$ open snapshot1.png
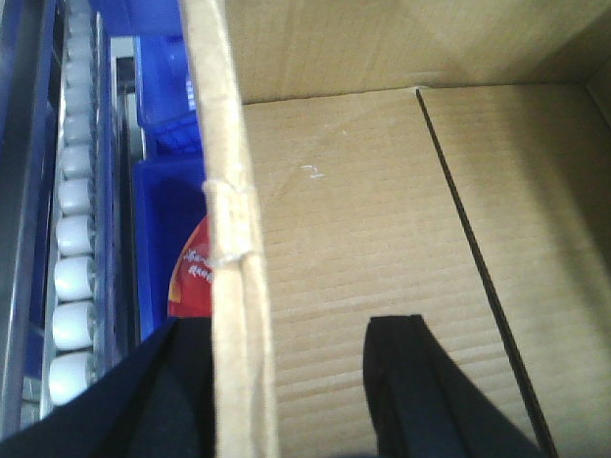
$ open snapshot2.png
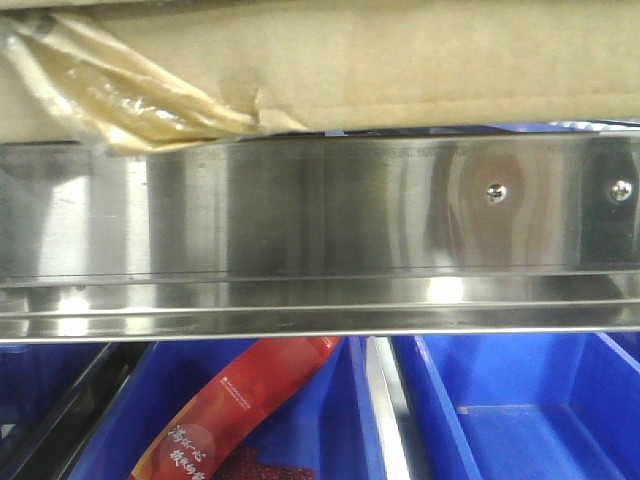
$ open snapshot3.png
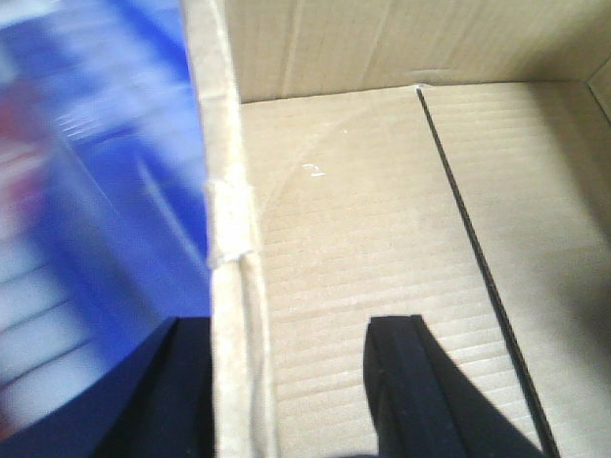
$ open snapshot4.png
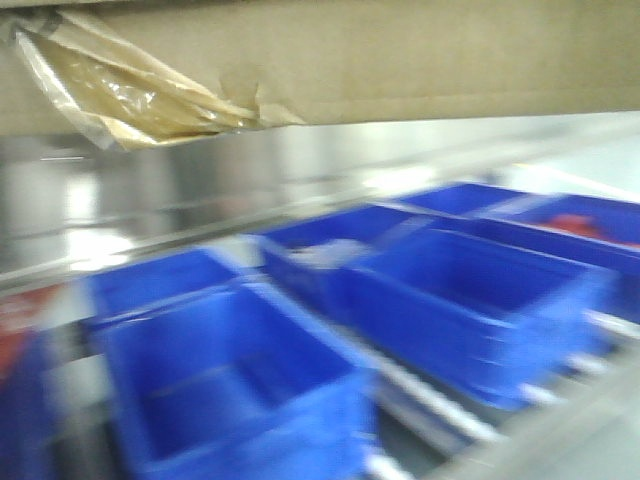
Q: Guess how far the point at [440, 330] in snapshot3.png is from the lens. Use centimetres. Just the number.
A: 27.9
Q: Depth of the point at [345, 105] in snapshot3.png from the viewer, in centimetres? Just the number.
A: 32.9
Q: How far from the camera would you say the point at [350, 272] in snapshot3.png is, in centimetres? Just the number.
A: 28.6
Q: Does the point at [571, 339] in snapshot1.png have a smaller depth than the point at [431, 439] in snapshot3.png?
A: No
